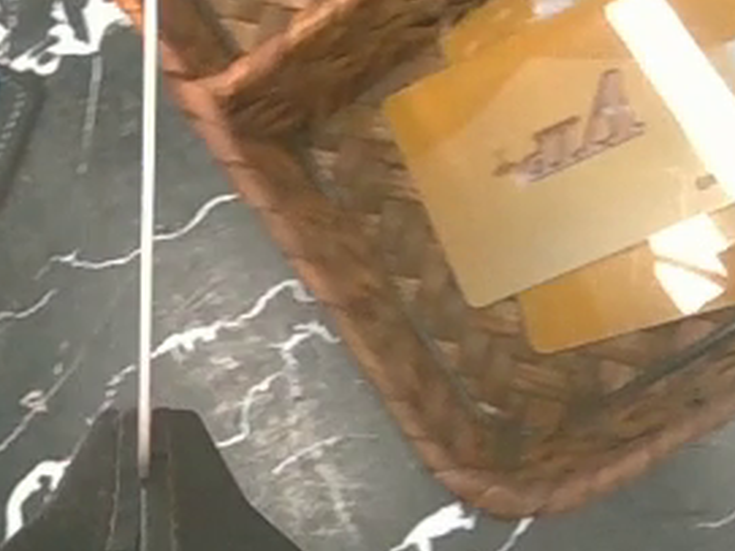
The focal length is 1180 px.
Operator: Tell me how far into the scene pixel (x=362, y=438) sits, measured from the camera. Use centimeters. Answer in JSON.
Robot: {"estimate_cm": 29.2}
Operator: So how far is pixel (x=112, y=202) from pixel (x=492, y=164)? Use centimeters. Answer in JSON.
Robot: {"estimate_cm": 9.6}
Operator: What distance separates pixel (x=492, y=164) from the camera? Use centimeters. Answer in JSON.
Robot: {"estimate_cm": 27.7}
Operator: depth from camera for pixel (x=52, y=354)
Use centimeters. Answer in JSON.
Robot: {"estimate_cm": 30.3}
